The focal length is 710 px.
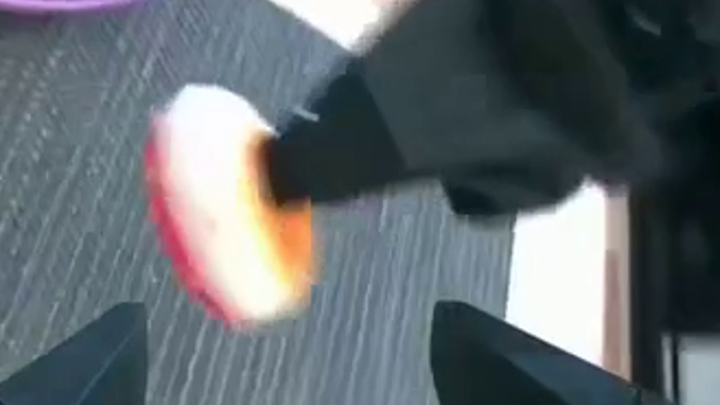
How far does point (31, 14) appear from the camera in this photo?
0.268 meters

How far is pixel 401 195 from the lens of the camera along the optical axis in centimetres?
36.0

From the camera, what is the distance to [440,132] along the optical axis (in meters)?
0.148

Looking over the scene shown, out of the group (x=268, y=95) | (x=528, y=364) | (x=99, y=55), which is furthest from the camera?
(x=268, y=95)

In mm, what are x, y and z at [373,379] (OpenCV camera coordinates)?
(5, 78, 317)

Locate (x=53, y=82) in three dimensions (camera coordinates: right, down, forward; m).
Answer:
(-0.120, -0.048, 0.265)

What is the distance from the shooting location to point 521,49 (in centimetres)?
14.6

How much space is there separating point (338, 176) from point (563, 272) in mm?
296

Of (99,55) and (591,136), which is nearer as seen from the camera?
(591,136)

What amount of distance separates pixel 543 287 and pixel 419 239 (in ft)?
0.289

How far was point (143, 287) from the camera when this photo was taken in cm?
26.4

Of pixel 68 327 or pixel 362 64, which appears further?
pixel 68 327

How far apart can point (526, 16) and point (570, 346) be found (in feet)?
0.965

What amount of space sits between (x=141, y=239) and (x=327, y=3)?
0.168 metres

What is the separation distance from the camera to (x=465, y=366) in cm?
9.8

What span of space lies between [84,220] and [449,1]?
6.65 inches

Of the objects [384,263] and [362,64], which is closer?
[362,64]

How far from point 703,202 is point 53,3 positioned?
21.3 cm

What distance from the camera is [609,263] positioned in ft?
1.465

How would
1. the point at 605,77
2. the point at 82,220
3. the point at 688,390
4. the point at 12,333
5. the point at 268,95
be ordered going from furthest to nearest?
1. the point at 688,390
2. the point at 268,95
3. the point at 82,220
4. the point at 12,333
5. the point at 605,77

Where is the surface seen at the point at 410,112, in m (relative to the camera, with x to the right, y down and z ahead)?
(0.010, -0.018, 0.149)

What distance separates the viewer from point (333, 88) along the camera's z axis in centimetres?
15.0

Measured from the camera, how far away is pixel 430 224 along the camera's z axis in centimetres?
36.7
